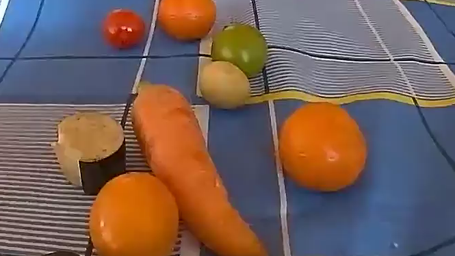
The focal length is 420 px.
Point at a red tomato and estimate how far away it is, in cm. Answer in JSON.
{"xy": [122, 27], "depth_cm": 26.5}
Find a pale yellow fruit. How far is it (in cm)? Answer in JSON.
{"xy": [224, 85], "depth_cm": 22.2}
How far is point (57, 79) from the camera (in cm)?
24.9
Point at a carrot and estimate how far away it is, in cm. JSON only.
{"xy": [163, 119], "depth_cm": 18.6}
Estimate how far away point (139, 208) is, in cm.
14.7
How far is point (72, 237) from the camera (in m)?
0.165
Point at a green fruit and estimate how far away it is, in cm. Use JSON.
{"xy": [239, 45], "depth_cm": 23.7}
